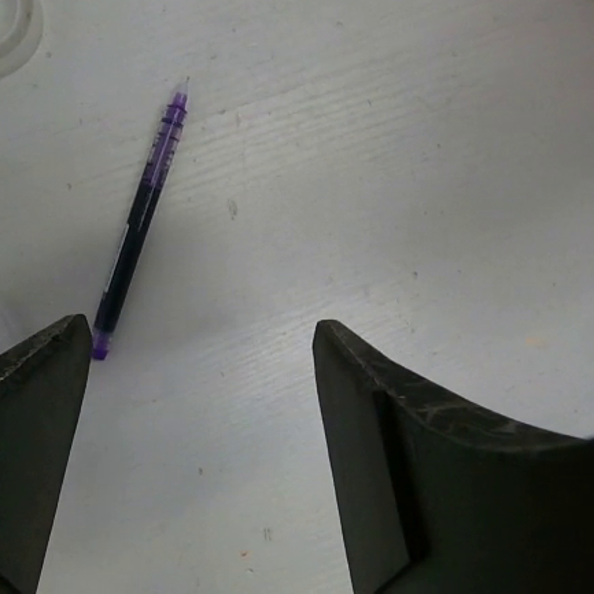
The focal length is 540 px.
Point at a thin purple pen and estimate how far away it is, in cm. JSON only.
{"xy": [163, 148], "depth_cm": 22.1}
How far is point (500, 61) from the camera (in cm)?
24.1
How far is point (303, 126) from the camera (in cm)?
23.3
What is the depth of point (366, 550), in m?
0.097
